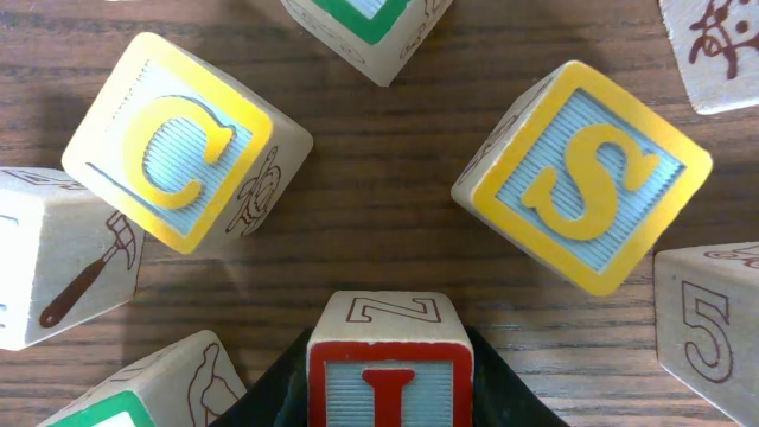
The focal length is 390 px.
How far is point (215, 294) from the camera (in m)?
0.101
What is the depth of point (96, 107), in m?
0.067
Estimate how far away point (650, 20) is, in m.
0.089
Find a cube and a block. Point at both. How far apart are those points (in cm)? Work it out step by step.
Cube: at (391, 355), depth: about 6.9 cm
Block: at (584, 176), depth: about 6.4 cm
Offset in the image plane: about 4.5 cm
Depth offset = 6.9 - 6.4 = 0.5 cm
Straight-line distance = sqrt(offset in the image plane^2 + depth offset^2) = sqrt(4.5^2 + 0.5^2) = 4.5 cm
